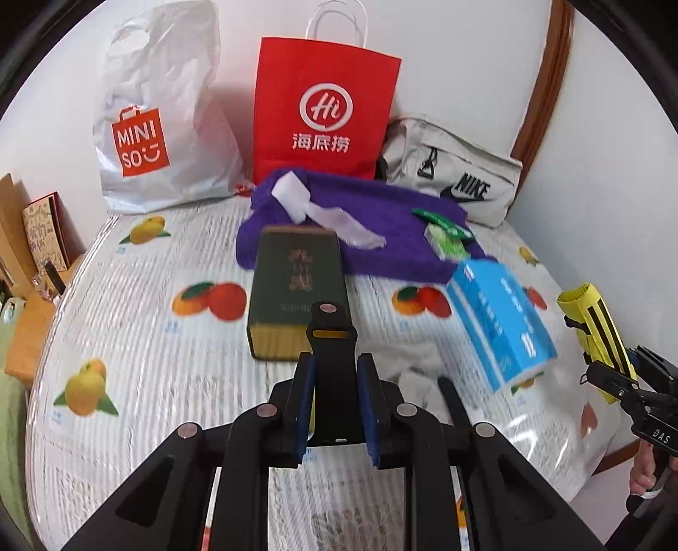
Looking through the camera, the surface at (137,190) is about 11 in away.
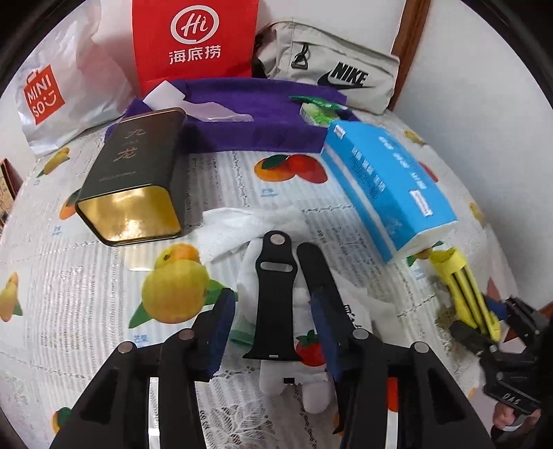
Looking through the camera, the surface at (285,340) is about 4 in away.
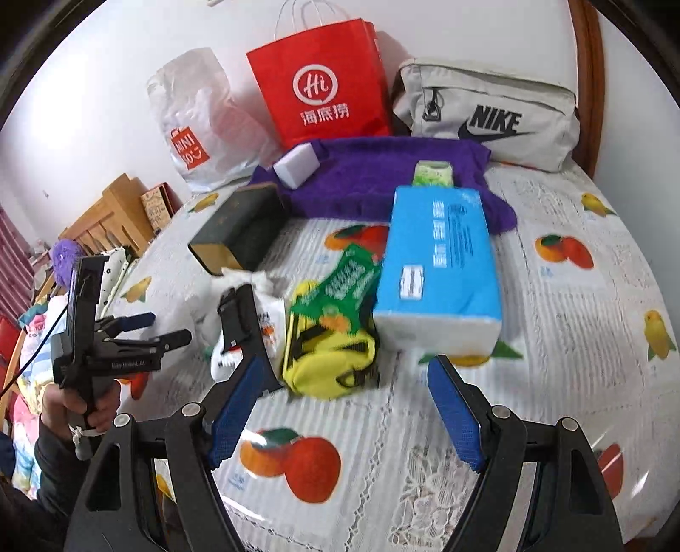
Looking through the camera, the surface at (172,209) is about 31 in away.
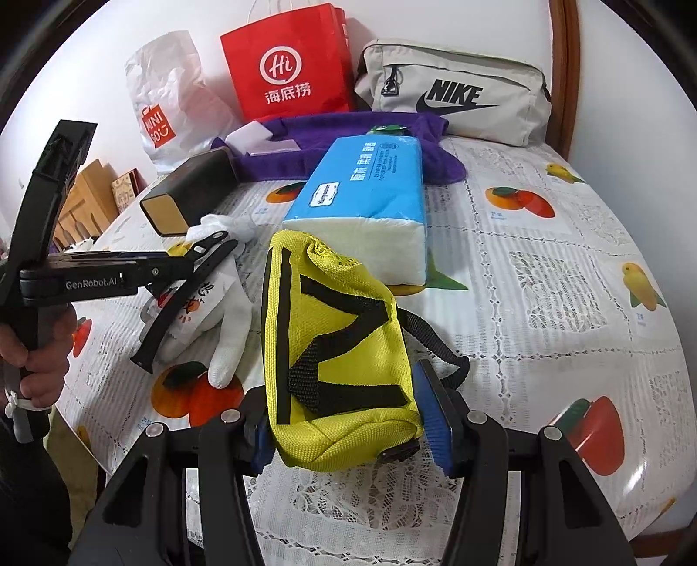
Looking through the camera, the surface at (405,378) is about 5 in away.
